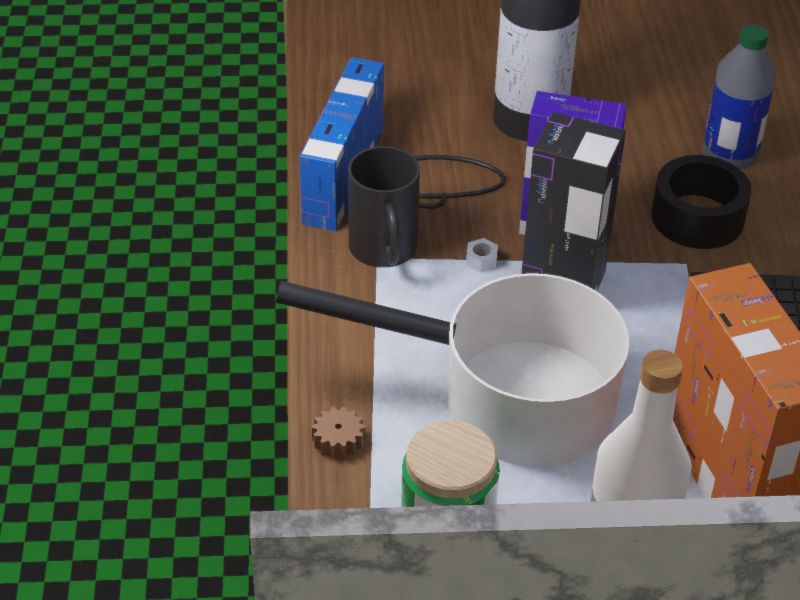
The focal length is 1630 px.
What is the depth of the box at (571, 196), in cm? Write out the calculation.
Real size ≈ 16.8 cm
Edge pixels: (560, 276), (582, 119)
Size in the image = √((582 − 560)² + (276 − 119)²) = 159 px
Depth = focal length × real size ÷ size in the image = 1630 × 16.8 ÷ 159 = 172.2 cm
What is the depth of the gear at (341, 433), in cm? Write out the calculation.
Real size ≈ 4.9 cm
Edge pixels: (312, 433), (364, 433)
Size in the image = 364 − 312 = 52 px
Depth = focal length × real size ÷ size in the image = 1630 × 4.9 ÷ 52 = 153.6 cm
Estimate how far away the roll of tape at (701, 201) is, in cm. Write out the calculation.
Real size ≈ 10.1 cm
Edge pixels: (654, 194), (747, 209)
Size in the image = √((747 − 654)² + (209 − 194)²) = 94 px
Depth = focal length × real size ÷ size in the image = 1630 × 10.1 ÷ 94 = 175.1 cm
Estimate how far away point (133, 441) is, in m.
2.733
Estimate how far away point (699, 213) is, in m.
1.743
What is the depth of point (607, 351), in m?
1.604
